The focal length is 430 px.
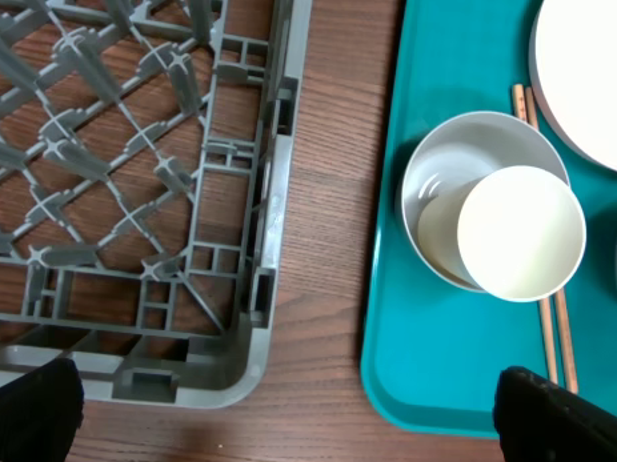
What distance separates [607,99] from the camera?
35.3 cm

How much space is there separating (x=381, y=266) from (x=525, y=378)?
0.231 metres

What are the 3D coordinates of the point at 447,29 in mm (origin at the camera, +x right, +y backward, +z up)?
(106, -336, 155)

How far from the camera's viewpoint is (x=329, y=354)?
31.7cm

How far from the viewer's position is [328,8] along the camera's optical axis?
322mm

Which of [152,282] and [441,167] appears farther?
[441,167]

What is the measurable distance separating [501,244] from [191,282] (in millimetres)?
193

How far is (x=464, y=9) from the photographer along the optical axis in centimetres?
33.9

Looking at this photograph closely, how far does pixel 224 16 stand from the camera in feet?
0.957

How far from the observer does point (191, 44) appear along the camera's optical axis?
0.946ft

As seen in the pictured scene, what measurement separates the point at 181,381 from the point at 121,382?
2.9 cm

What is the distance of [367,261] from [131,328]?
0.170 meters

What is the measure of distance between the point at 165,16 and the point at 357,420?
0.319m

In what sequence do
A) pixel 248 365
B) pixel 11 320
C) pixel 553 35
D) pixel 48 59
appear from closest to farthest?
pixel 248 365 < pixel 11 320 < pixel 48 59 < pixel 553 35

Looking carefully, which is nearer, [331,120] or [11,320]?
[11,320]

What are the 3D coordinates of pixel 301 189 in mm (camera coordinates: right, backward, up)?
(-5, -316, 30)

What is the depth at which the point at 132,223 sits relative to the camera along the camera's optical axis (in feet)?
0.915

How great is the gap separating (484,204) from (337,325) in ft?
0.447

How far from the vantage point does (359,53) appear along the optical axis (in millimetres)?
325

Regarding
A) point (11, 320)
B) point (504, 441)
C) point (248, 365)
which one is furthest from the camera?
point (11, 320)

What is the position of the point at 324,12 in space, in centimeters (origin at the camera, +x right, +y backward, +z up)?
(1.2, -32.1, 16.2)

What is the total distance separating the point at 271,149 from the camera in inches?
8.54

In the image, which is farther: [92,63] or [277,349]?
[277,349]
